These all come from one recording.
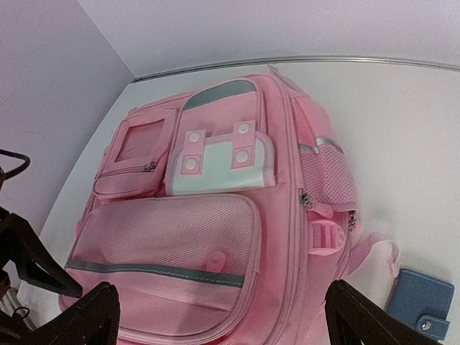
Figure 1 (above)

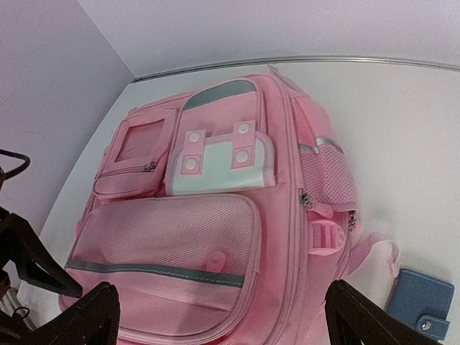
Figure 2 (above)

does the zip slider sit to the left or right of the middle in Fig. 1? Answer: right
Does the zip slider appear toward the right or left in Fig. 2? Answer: right
